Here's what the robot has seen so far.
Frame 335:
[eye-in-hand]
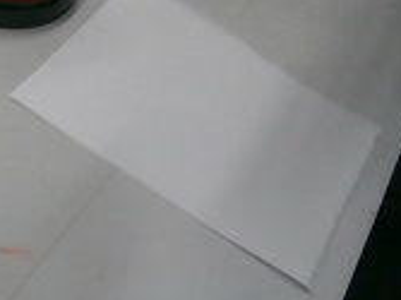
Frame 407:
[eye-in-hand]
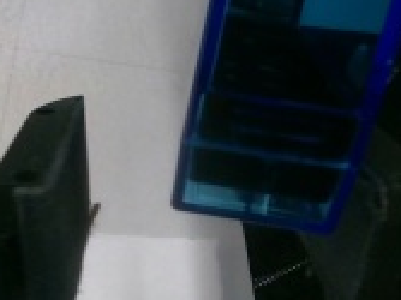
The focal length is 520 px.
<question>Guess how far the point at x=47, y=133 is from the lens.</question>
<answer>9.6 centimetres</answer>
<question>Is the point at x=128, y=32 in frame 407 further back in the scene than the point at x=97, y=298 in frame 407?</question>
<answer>Yes</answer>
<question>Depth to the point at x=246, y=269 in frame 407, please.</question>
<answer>22.0 centimetres</answer>
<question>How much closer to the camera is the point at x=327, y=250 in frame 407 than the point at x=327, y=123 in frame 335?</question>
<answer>16.9 centimetres</answer>
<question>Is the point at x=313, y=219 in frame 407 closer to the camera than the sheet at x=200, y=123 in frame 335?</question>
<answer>Yes</answer>
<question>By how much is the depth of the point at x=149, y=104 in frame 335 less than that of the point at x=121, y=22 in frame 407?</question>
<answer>5.9 centimetres</answer>
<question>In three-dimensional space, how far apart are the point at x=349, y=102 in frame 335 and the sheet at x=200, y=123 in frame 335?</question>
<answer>8.7 centimetres</answer>
